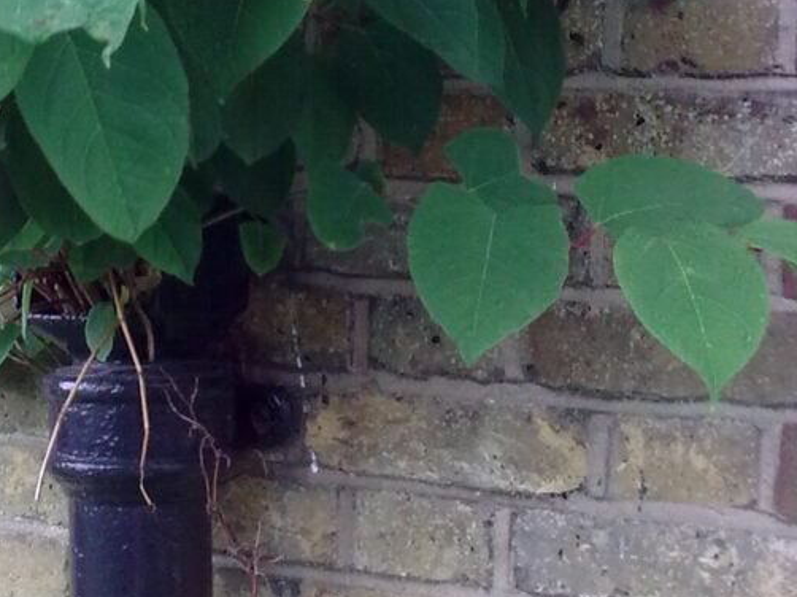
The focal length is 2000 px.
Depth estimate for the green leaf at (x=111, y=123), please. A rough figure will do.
Around 1.3 m.
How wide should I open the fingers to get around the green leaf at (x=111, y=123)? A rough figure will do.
roughly 0.1 m
